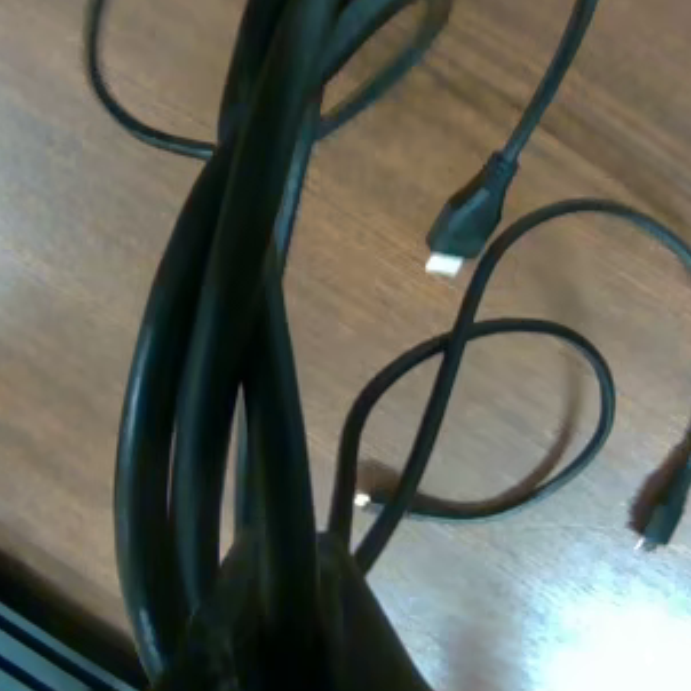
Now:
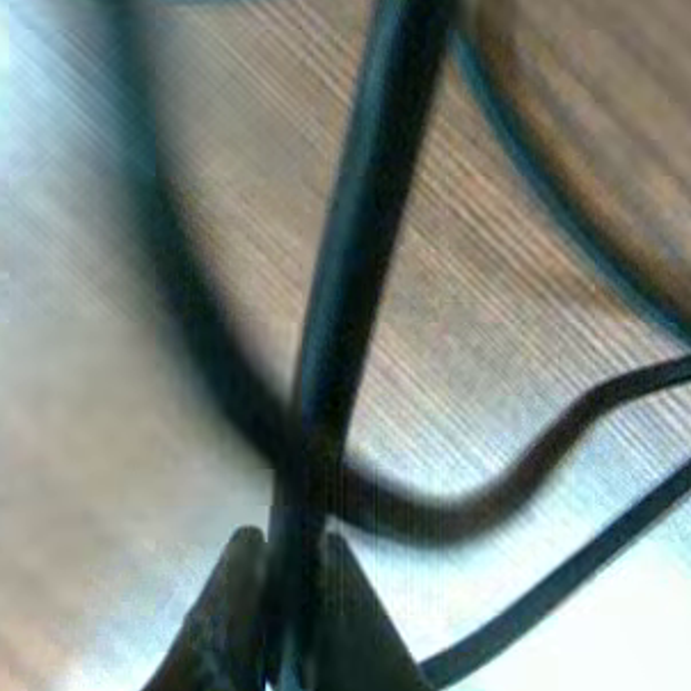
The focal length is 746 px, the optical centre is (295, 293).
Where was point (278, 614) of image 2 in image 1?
on the gripper
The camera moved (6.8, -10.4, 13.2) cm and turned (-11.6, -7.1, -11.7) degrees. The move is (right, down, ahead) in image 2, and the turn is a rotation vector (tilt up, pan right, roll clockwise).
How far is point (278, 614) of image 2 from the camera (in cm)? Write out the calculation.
Match in image 1: it moves with the camera, so can't triangulate
Estimated depth ~ 7.0 cm
